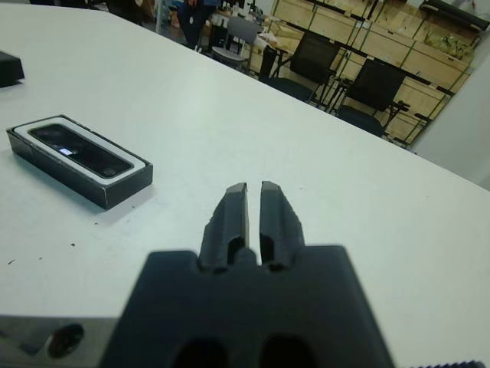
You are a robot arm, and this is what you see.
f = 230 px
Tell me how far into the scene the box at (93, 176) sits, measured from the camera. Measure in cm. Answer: 16.7 cm.
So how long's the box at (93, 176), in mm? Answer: 111 mm.
